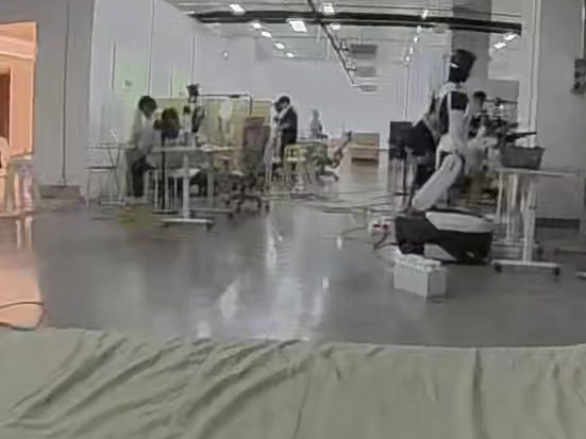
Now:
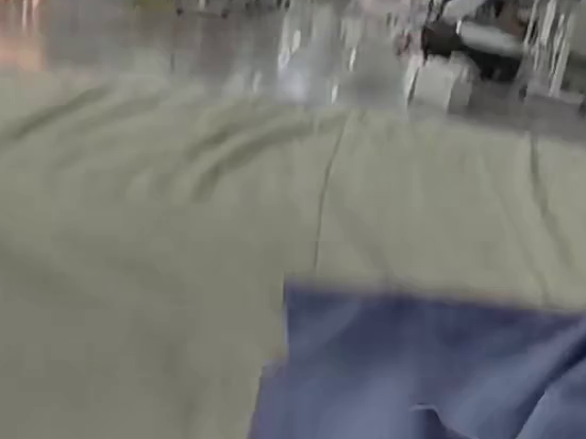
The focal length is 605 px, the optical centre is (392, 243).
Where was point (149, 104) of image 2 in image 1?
[148, 364]
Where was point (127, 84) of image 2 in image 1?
[130, 346]
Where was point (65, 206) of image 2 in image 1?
out of view
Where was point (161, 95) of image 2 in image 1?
[160, 354]
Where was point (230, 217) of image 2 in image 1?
out of view
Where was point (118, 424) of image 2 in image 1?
out of view
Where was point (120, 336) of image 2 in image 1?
out of view
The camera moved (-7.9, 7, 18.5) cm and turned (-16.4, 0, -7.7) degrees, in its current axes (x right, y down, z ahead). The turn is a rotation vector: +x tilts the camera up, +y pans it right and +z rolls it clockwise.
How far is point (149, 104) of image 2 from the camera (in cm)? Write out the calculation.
Same point in image 1: (148, 364)
Lens distortion: too large to triangulate
Estimated depth ≈ 84.6 cm
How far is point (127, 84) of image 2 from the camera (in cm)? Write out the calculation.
Same point in image 1: (130, 346)
Lens distortion: too large to triangulate
Estimated depth ≈ 93.7 cm
